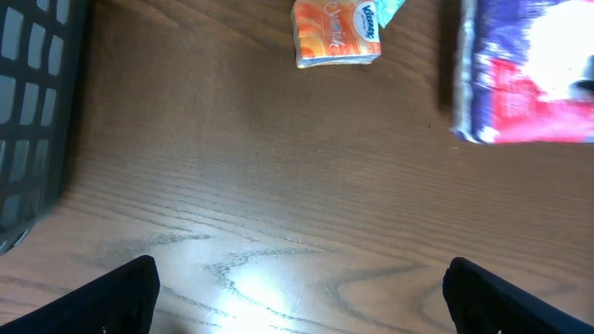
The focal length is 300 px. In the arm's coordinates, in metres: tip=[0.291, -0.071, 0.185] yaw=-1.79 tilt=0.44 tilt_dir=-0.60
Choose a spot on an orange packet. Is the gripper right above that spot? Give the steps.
Orange packet: pixel (335, 24)
Spot straight below the gripper: (263, 192)
Error right in the picture ~ 0.057 m
Error up in the picture ~ 0.145 m
Picture right, in the arm's axes = (cos(yaw), sin(yaw)) = (cos(-1.79), sin(-1.79)) = (-0.217, -0.976)
Picture up, in the arm's axes = (-sin(yaw), cos(yaw)) = (0.976, -0.217)
Move = error right * picture right + error up * picture up = 0.057 * (-0.217, -0.976) + 0.145 * (0.976, -0.217) = (0.129, -0.087) m
New position = tip + move = (0.291, -0.071) + (0.129, -0.087) = (0.420, -0.158) m
Length of the move = sqrt(0.129**2 + (-0.087)**2) = 0.156 m
Lined up (within 0.02 m)? 0.156 >= 0.02, so no
